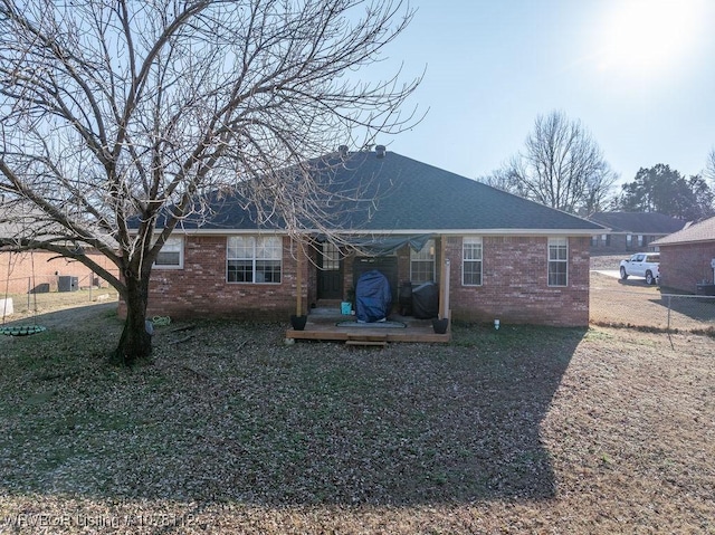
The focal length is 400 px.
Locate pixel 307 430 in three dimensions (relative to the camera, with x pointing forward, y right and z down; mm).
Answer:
(4625, -580, 1904)

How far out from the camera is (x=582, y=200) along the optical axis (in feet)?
125

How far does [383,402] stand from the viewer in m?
5.49

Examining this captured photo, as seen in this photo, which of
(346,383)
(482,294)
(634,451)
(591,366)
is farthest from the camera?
(482,294)

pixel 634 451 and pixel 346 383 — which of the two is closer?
pixel 634 451

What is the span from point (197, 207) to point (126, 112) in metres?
3.34

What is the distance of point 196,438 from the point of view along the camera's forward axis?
441 centimetres

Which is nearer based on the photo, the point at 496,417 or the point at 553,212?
the point at 496,417

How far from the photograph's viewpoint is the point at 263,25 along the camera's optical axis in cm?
564

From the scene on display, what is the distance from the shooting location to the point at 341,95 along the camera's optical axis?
548cm

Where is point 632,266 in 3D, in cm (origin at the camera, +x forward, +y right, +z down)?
(2323, 1615, -7)

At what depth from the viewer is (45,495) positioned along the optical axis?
3.32 m

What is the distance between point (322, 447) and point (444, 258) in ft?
18.3

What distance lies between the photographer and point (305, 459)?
3.97m

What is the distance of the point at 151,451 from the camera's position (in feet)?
13.4

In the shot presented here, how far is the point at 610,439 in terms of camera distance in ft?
15.0

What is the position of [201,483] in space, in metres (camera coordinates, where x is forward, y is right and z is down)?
(3.54, -1.39, 1.93)

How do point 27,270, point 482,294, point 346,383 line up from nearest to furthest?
1. point 346,383
2. point 482,294
3. point 27,270

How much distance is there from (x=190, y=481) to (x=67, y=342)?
7011mm

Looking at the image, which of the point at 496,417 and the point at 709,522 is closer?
the point at 709,522

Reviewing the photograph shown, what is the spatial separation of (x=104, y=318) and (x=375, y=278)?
26.5 feet

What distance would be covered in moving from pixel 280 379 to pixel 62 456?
298cm

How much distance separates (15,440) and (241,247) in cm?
733
